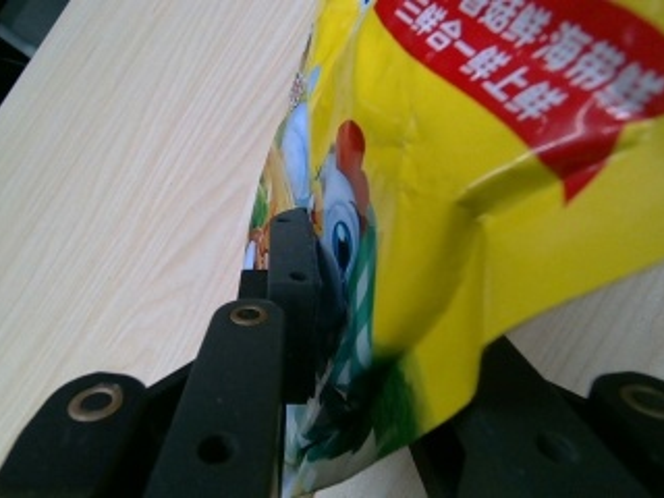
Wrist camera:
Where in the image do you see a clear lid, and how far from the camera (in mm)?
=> Not visible
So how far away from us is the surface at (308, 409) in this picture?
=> 85 mm
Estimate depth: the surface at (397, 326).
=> 63 mm
